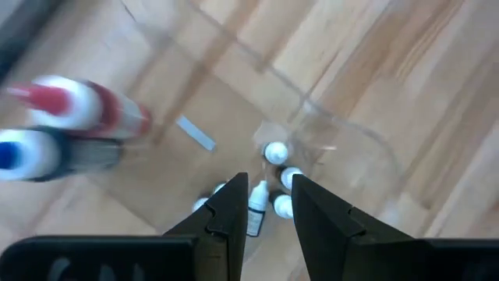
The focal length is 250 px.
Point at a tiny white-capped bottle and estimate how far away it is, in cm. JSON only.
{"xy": [276, 153], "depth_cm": 19.7}
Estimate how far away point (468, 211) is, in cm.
25.8
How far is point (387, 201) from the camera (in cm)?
25.1
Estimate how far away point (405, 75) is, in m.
0.253
